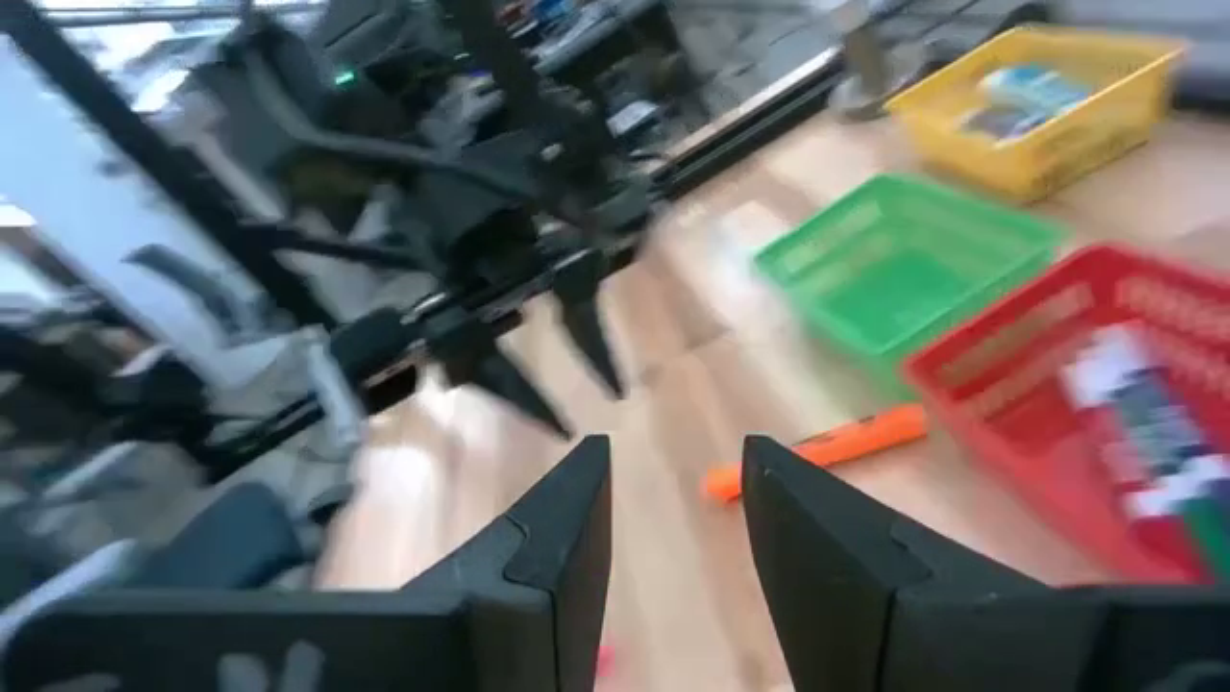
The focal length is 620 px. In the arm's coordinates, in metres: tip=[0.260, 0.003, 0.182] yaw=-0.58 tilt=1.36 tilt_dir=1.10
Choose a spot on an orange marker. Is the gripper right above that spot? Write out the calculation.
Orange marker: pixel (890, 429)
Where the gripper would land: below the image
Error right in the image ≈ 0.053 m
Error up in the image ≈ 0.162 m
Image right, in the arm's axes = (cos(yaw), sin(yaw)) = (cos(-0.58), sin(-0.58)) = (0.836, -0.548)
Image up, in the arm's axes = (-sin(yaw), cos(yaw)) = (0.548, 0.836)
Move = error right × image right + error up × image up = 0.053 × (0.836, -0.548) + 0.162 × (0.548, 0.836) = (0.133, 0.106) m
New position = tip + move = (0.260, 0.003) + (0.133, 0.106) = (0.393, 0.109) m
Length of the move = √(0.133² + 0.106²) = 0.170 m
Lined up (within 0.02 m)? 0.170 ≥ 0.02, so no
